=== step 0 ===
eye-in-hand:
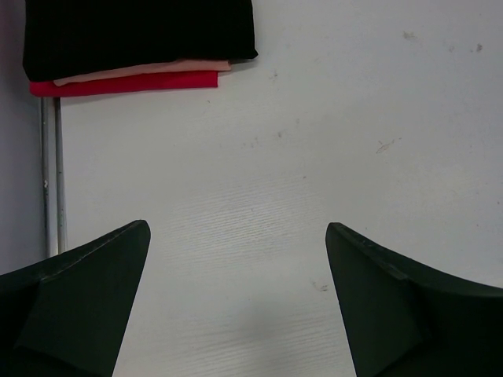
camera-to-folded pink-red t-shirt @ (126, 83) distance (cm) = 39.2
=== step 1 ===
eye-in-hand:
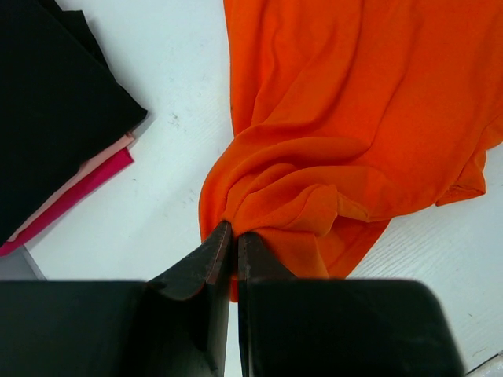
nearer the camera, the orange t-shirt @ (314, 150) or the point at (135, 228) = orange t-shirt @ (314, 150)
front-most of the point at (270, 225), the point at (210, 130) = point at (270, 225)
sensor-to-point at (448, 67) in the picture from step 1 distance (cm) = 30.2
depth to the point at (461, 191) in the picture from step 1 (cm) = 29.6
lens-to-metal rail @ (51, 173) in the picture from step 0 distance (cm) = 39.8
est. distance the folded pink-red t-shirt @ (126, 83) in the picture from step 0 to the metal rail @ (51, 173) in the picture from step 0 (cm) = 15.3
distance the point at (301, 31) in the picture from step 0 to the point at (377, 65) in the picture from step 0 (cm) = 11.3
